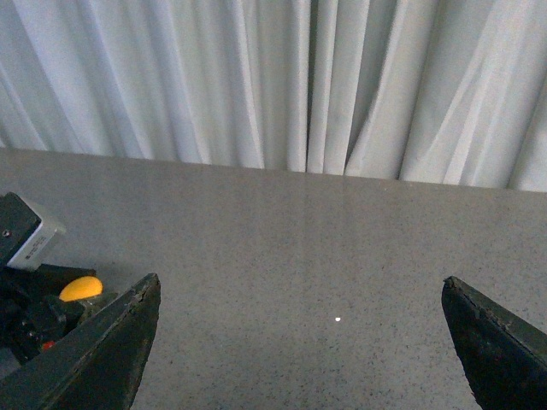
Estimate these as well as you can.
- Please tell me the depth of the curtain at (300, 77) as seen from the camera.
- 22.3 inches
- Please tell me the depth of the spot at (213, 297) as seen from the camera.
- 15.9 inches
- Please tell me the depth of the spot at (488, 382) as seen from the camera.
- 3.2 inches
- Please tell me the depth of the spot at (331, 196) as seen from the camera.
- 23.5 inches
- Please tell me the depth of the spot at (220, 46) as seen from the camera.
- 23.4 inches
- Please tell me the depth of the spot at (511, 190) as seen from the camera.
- 23.4 inches
